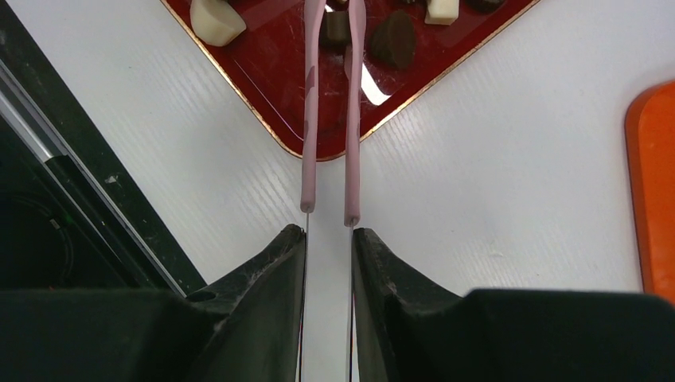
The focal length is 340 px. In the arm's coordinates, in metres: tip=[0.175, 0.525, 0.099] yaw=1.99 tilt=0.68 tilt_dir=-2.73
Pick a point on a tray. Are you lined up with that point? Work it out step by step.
Tray: pixel (271, 72)
Spot straight below the gripper: (330, 193)
Error right in the picture ≈ -0.037 m
Error up in the picture ≈ 0.077 m
Picture right, in the arm's axes = (cos(yaw), sin(yaw)) = (cos(1.99), sin(1.99)) = (-0.407, 0.913)
Picture up, in the arm's axes = (-sin(yaw), cos(yaw)) = (-0.913, -0.407)
Move = error right * picture right + error up * picture up = -0.037 * (-0.407, 0.913) + 0.077 * (-0.913, -0.407) = (-0.055, -0.065) m
Target = tip + move = (0.175, 0.525) + (-0.055, -0.065) = (0.120, 0.460) m
Distance to move = sqrt((-0.055)^2 + (-0.065)^2) = 0.085 m
Lined up (within 0.02 m)? 0.085 >= 0.02, so no
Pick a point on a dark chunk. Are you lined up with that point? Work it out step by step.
Dark chunk: pixel (337, 25)
Spot straight below the gripper: (330, 193)
Error right in the picture ≈ 0.003 m
Error up in the picture ≈ 0.096 m
Picture right, in the arm's axes = (cos(yaw), sin(yaw)) = (cos(1.99), sin(1.99)) = (-0.407, 0.913)
Picture up, in the arm's axes = (-sin(yaw), cos(yaw)) = (-0.913, -0.407)
Move = error right * picture right + error up * picture up = 0.003 * (-0.407, 0.913) + 0.096 * (-0.913, -0.407) = (-0.089, -0.036) m
Target = tip + move = (0.175, 0.525) + (-0.089, -0.036) = (0.086, 0.489) m
Distance to move = sqrt((-0.089)^2 + (-0.036)^2) = 0.096 m
Lined up (within 0.02 m)? 0.096 >= 0.02, so no
